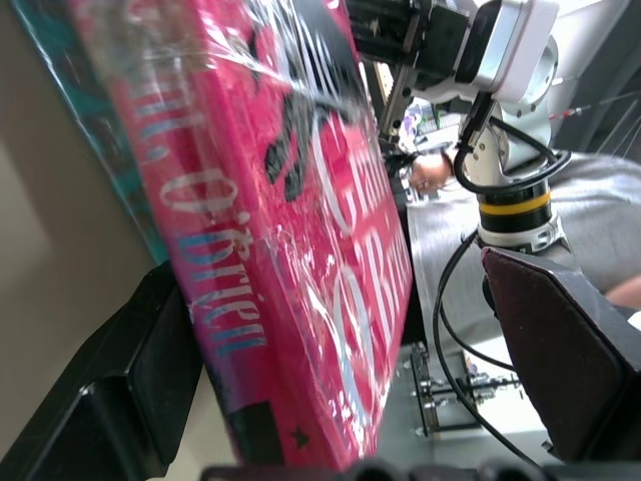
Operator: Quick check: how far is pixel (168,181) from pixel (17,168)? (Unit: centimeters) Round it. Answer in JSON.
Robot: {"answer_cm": 5}
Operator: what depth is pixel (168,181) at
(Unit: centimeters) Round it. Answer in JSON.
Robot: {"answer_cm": 6}
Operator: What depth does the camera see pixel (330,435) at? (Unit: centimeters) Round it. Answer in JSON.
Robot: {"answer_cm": 7}
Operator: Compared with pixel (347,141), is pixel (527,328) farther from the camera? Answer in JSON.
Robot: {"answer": false}
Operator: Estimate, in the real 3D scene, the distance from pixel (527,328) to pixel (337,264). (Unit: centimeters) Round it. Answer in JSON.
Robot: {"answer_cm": 5}
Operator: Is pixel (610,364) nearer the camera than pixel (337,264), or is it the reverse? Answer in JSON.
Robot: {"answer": "pixel (610,364)"}
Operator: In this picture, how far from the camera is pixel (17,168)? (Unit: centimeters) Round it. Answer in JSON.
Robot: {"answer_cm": 9}
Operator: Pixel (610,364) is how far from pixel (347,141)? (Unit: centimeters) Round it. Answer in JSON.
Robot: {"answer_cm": 11}
